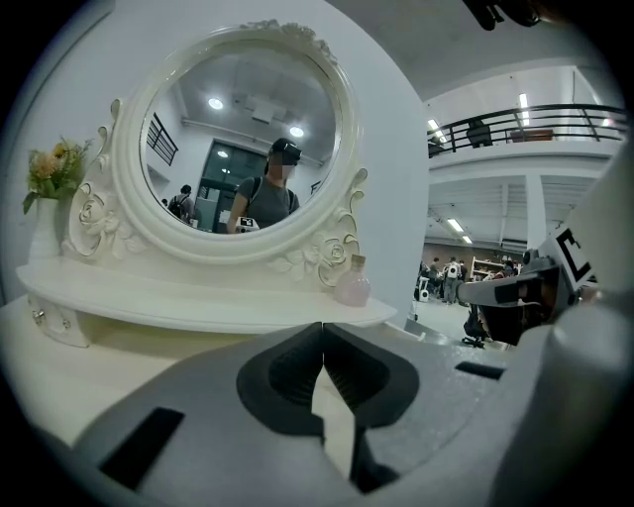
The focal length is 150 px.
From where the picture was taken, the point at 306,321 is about 20 centimetres away.
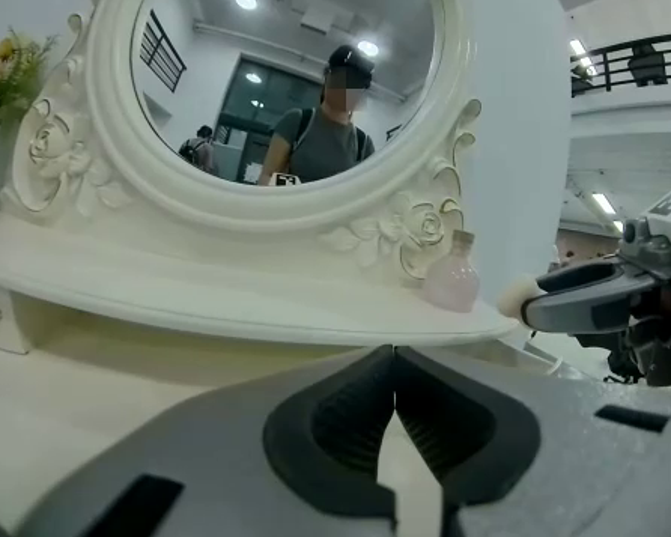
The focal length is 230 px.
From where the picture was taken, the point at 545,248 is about 48 centimetres away.
